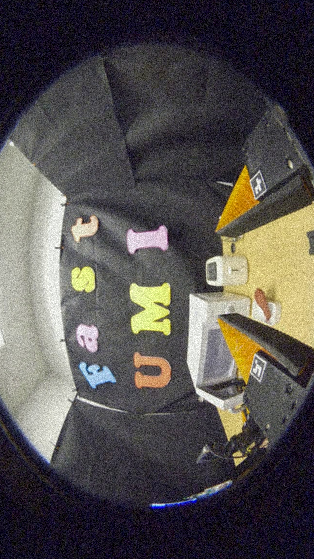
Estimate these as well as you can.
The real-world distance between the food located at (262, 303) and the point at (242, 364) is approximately 41.5 centimetres.
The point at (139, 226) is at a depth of 98.7 centimetres.
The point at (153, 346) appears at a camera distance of 100.8 centimetres.
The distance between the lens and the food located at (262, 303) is 37.1 centimetres.
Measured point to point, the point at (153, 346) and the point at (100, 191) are 125.0 centimetres apart.
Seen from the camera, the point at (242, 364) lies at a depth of 8.5 centimetres.
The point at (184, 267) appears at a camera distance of 98.5 centimetres.
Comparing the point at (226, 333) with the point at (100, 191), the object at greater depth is the point at (100, 191).
